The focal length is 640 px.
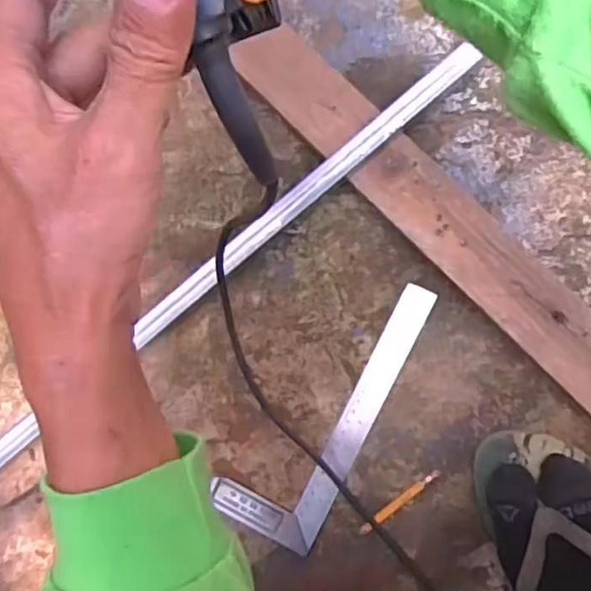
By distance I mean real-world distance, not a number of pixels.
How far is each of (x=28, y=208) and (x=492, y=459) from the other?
436 millimetres

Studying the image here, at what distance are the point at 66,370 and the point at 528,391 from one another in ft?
1.42

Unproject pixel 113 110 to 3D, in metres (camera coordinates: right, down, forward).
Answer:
(-0.054, -0.054, 0.190)

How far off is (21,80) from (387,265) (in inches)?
15.64

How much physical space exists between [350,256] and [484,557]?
27.9 cm

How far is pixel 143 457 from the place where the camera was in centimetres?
23.1

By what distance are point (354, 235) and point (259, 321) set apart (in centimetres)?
11.4

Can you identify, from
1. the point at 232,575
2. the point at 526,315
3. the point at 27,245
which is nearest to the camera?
the point at 27,245

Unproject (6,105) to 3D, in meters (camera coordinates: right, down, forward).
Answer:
(-0.088, -0.058, 0.197)

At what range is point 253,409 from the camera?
0.57 metres

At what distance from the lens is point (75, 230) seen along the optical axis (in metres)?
0.19

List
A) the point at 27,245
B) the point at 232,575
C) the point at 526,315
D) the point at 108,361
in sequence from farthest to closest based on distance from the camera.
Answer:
the point at 526,315 > the point at 232,575 > the point at 108,361 > the point at 27,245

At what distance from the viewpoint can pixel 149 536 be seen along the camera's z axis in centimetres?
23.3

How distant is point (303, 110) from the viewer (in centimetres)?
56.3

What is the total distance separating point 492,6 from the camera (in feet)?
0.65

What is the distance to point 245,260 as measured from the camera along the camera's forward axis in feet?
1.80

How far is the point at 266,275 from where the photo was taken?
0.57 metres

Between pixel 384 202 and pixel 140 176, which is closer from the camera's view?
pixel 140 176

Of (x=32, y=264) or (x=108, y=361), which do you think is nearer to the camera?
(x=32, y=264)

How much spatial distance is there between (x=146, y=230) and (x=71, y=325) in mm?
38

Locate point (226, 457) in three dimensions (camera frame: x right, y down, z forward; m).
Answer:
(-0.061, 0.143, 0.554)

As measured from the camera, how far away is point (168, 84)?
0.648 ft

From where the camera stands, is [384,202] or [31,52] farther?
[384,202]
